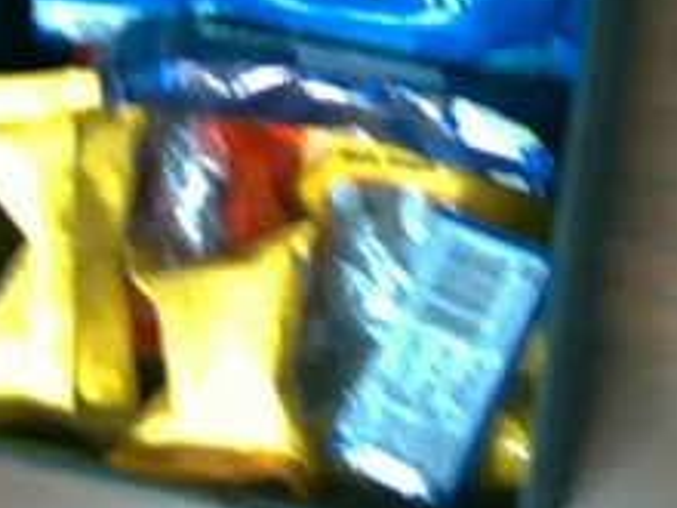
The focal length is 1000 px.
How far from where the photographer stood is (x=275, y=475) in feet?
0.932

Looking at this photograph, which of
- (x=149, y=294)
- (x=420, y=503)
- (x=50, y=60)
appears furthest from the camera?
(x=50, y=60)

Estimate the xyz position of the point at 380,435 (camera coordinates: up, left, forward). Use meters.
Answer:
(-0.050, -0.011, 0.276)

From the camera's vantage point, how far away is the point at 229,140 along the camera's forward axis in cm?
31.5

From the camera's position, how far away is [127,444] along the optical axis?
300 mm

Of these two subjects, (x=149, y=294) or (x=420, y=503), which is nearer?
(x=420, y=503)

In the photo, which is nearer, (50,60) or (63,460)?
(63,460)

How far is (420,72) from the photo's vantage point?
0.942 ft

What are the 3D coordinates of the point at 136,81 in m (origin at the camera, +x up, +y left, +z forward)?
(0.050, 0.059, 0.294)

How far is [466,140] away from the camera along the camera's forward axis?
0.931 feet

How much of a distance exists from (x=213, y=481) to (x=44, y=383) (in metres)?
0.063

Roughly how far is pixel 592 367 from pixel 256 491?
116 mm

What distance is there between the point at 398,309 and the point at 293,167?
70mm

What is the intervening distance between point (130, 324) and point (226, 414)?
53mm

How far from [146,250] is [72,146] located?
38 mm

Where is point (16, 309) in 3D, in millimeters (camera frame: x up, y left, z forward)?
(-17, 98, 306)

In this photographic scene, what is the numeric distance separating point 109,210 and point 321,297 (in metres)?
0.070

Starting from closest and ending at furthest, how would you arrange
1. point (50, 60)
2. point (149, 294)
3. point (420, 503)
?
point (420, 503)
point (149, 294)
point (50, 60)

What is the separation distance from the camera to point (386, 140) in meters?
0.302

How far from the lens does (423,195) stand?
30.4 centimetres

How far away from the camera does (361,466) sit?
27.7cm

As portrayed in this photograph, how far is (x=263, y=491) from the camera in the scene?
28.1 cm
